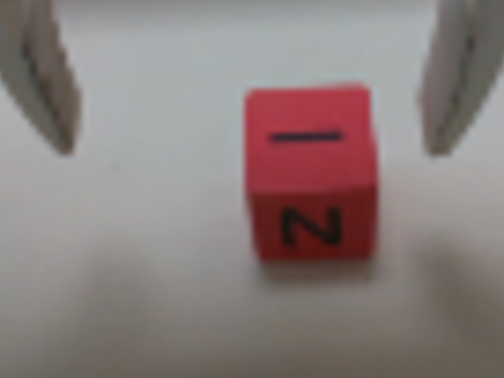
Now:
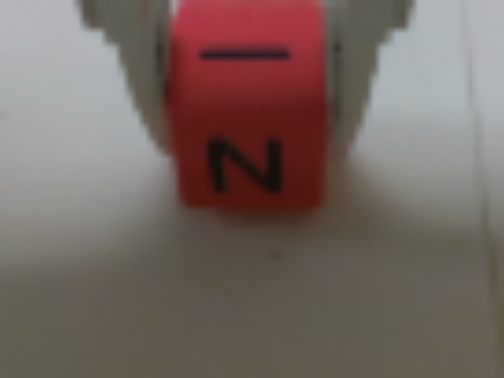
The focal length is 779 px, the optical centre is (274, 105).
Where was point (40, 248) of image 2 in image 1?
[172, 286]
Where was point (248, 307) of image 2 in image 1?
[357, 325]
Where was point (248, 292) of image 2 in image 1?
[355, 312]
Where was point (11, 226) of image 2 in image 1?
[143, 269]
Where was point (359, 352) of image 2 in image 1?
[456, 356]
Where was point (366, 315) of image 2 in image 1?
[457, 324]
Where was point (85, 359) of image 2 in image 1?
out of view
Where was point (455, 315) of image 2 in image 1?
out of view
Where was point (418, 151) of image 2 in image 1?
[481, 180]
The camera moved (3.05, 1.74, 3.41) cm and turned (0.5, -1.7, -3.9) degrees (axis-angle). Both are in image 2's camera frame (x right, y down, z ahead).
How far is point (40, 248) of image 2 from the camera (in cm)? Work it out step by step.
Match in image 1: (172, 286)
Lens distortion: small
With the camera's turn undone = (172, 286) rotated by (-0.5, 1.7, 3.9) degrees = (183, 286)
Shift in x = 183 − 40 = 143 px
Pixels from centre = 183 − 274 = -91 px
Depth = (focal length × move right − pixels from centre × move ahead) / shift = (779 × 3.05 − (-91) × 3.41) / 143 = (2375.95 − (-310.31)) / 143 = 2686.26 / 143 = 18.8 cm
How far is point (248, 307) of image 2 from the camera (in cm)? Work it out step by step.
Match in image 1: (357, 325)
Lens distortion: small
With the camera's turn undone = (357, 325) rotated by (-0.5, 1.7, 3.9) degrees = (365, 339)
Shift in x = 365 − 248 = 117 px
Pixels from centre = 365 − 274 = 91 px
Depth = (focal length × move right − pixels from centre × move ahead) / shift = (779 × 3.05 − 91 × 3.41) / 117 = (2375.95 − 310.31) / 117 = 2065.64 / 117 = 17.7 cm
